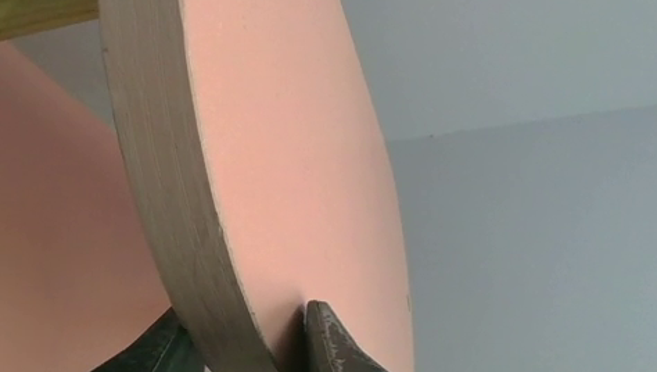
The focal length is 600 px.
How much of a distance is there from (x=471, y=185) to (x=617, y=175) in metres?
0.14

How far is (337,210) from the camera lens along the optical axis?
209 mm

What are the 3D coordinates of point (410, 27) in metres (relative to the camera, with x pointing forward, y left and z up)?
(0.462, -0.061, 0.119)

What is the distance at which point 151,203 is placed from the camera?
10.4 centimetres

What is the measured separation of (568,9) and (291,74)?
0.35 metres

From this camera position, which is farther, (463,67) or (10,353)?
(463,67)

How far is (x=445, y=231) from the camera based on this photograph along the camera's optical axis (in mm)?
655

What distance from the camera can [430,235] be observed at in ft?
2.16

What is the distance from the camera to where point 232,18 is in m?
0.13

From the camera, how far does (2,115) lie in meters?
0.28

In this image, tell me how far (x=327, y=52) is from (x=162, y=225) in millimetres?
148

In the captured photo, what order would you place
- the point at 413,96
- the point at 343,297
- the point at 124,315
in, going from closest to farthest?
the point at 343,297, the point at 124,315, the point at 413,96

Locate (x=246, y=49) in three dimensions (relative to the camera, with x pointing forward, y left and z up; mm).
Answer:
(134, 19, 30)

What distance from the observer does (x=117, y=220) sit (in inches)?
14.56

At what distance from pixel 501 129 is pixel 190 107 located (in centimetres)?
60.4

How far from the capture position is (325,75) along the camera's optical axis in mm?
223

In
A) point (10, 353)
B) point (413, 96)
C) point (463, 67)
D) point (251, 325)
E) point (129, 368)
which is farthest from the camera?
point (413, 96)

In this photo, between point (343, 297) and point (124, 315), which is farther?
point (124, 315)

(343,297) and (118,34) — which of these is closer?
(118,34)

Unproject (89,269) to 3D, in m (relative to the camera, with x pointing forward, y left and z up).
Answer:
(0.333, 0.138, -0.048)

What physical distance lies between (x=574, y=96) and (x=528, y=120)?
6.5cm

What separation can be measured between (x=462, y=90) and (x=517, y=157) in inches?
4.97

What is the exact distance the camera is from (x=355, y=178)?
25.5 centimetres
